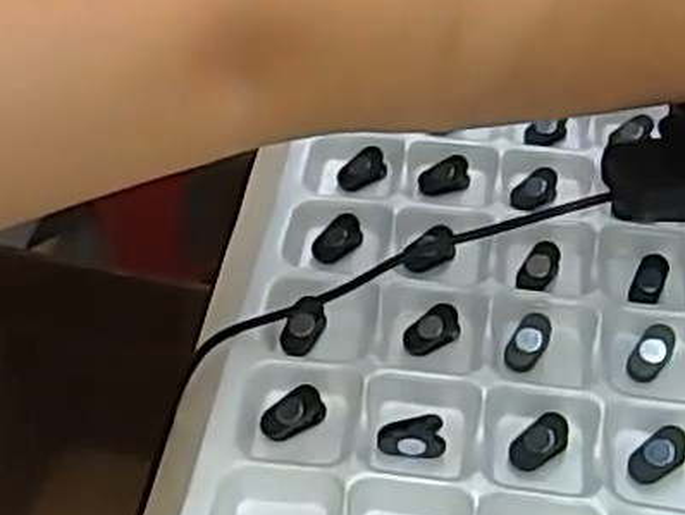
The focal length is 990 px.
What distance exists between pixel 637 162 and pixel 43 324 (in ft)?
2.294

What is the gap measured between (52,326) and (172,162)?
679mm

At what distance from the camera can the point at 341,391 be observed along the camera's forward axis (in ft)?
1.175

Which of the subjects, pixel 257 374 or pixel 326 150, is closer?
pixel 257 374

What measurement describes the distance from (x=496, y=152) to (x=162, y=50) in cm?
21.0

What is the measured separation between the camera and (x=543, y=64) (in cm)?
29.8

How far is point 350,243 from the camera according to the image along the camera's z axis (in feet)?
1.370

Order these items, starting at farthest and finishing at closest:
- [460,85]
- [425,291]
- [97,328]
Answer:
1. [97,328]
2. [425,291]
3. [460,85]

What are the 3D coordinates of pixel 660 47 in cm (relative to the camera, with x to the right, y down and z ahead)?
(9.8, -6.5, 30.1)

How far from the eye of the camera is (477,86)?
298 millimetres

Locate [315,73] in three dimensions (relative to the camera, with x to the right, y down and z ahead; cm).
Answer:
(-0.7, -5.2, 28.5)

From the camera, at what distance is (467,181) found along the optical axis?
43.9 cm

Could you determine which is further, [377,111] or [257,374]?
[257,374]

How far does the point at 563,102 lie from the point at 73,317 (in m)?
0.690

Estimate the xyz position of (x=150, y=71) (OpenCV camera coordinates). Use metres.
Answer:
(-0.049, -0.048, 0.264)

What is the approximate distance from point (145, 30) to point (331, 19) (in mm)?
51

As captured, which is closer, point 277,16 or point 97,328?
point 277,16

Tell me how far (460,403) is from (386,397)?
0.027 meters

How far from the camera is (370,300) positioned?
383 millimetres

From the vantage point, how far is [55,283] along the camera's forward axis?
2.993 ft

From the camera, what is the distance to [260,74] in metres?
0.281

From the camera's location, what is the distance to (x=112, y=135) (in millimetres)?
265

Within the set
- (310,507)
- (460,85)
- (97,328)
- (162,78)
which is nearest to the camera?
(162,78)
